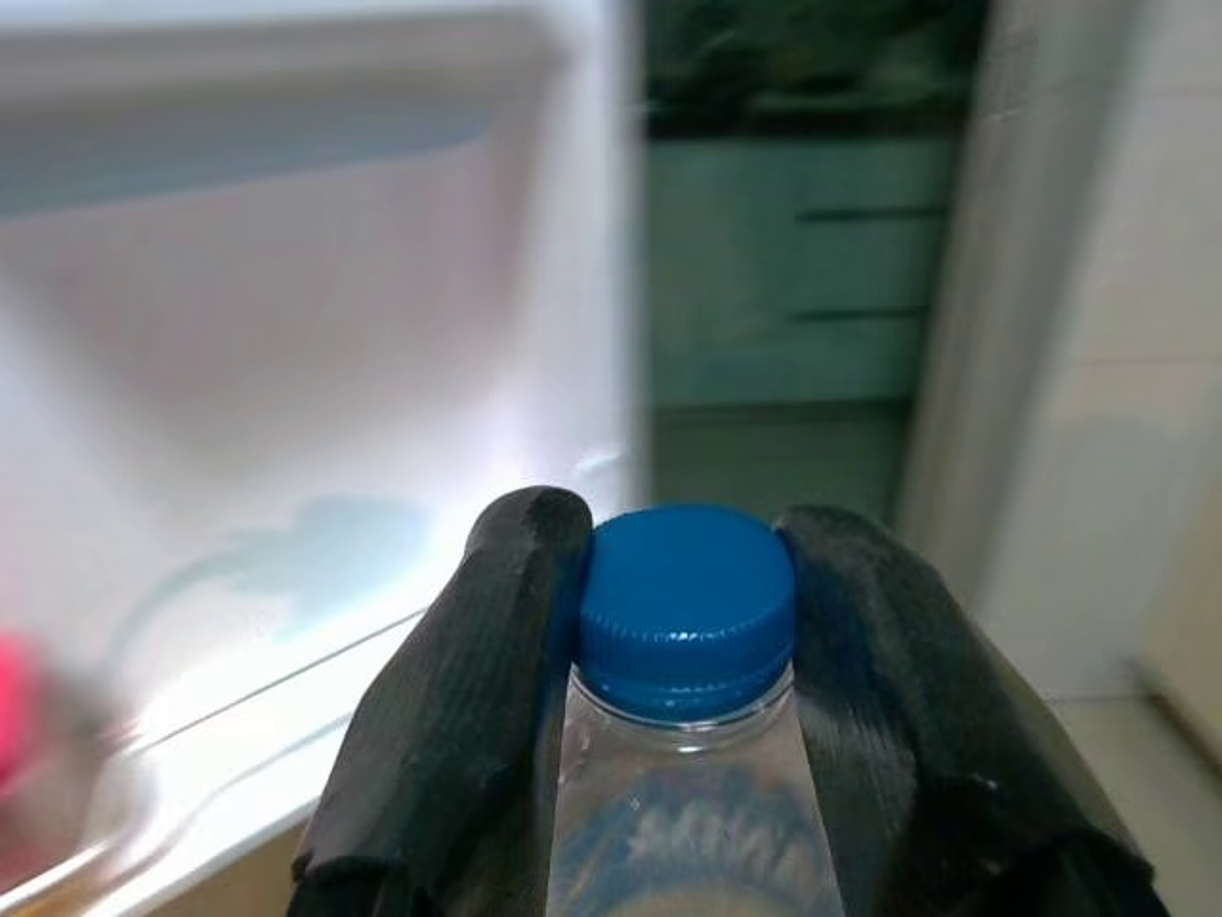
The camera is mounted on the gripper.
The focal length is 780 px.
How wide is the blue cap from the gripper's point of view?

Approximately 23mm.

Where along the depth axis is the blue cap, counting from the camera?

Roughly 86mm from the viewpoint.

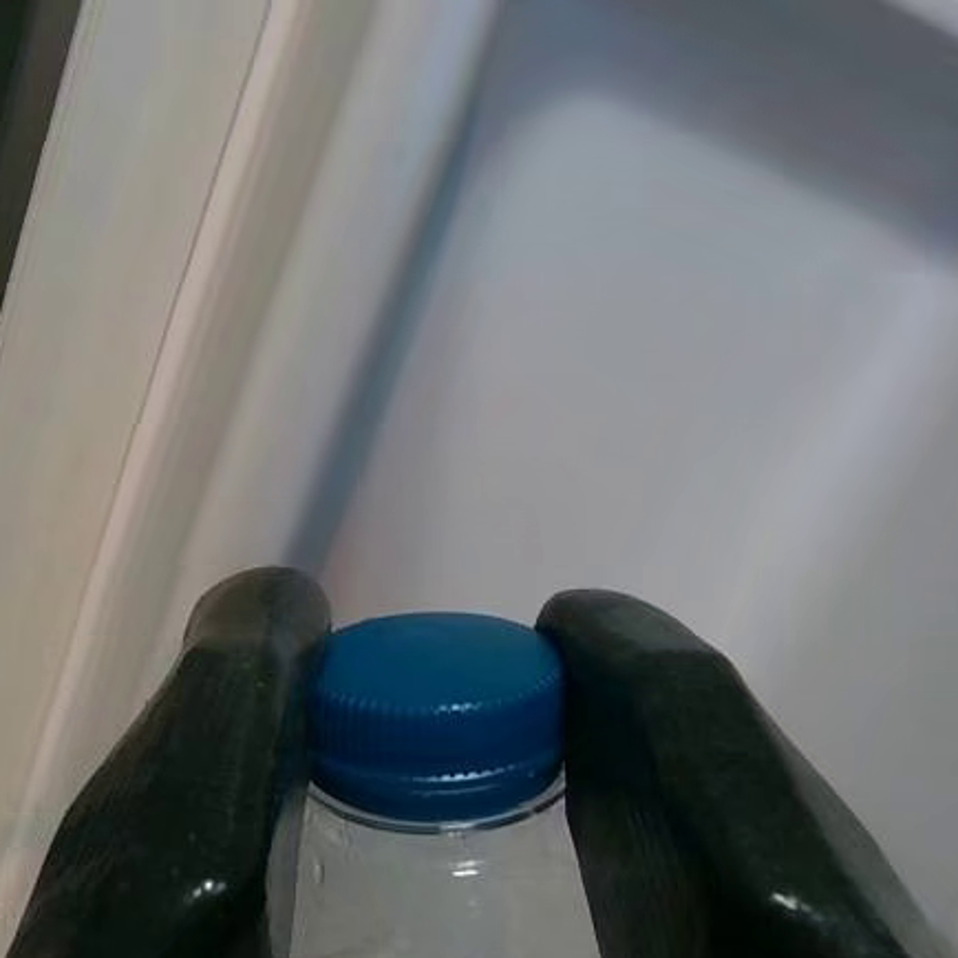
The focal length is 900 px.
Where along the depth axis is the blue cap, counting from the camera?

Roughly 82mm from the viewpoint.

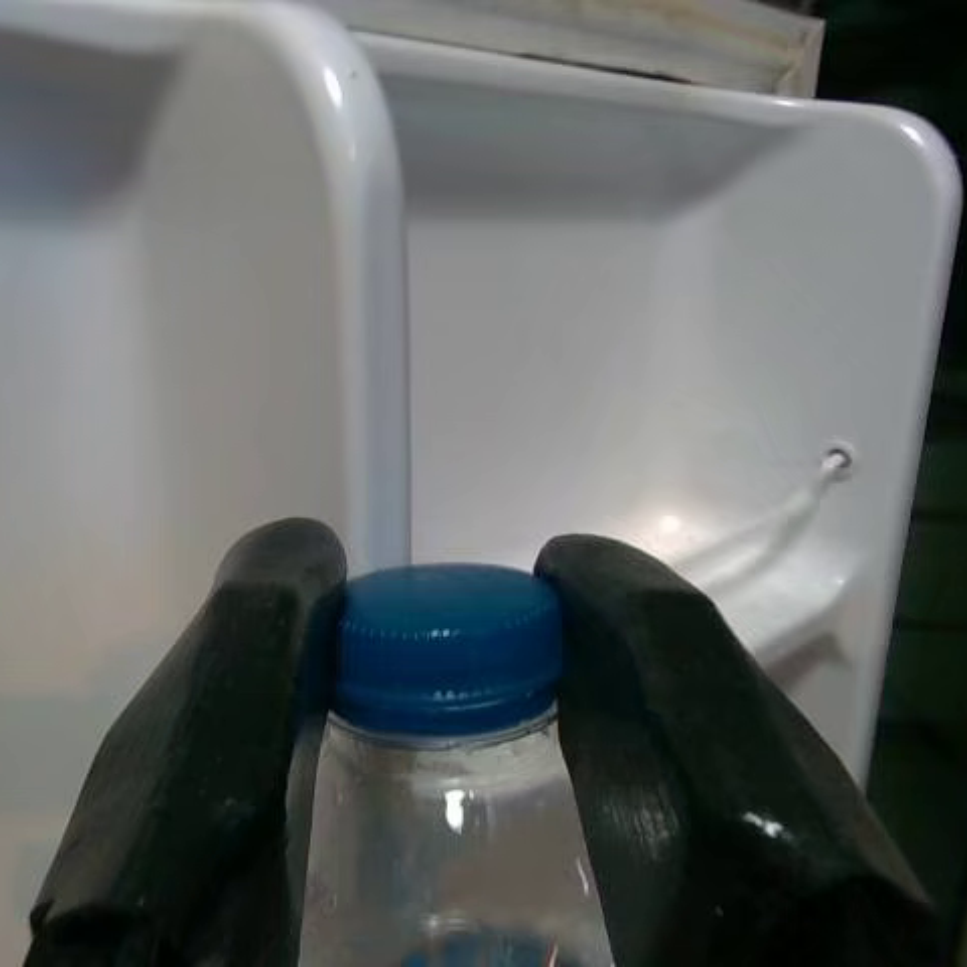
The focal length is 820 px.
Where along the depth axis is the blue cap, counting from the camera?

Roughly 85mm from the viewpoint.

